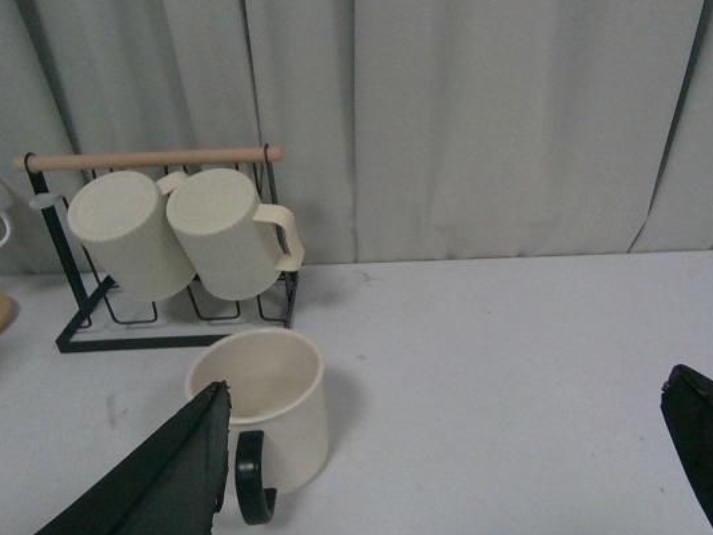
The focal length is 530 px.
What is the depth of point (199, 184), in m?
0.44
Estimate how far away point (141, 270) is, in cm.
44.9
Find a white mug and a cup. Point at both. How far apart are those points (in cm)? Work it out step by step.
White mug: pixel (116, 215), depth: about 42.4 cm
Cup: pixel (269, 366), depth: about 40.8 cm
Difference in the image plane: about 17.3 cm
Depth difference = 42.4 - 40.8 = 1.6 cm
Distance = sqrt(difference in the image plane^2 + depth difference^2) = sqrt(17.3^2 + 1.6^2) = 17.4 cm
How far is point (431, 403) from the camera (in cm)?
44.9
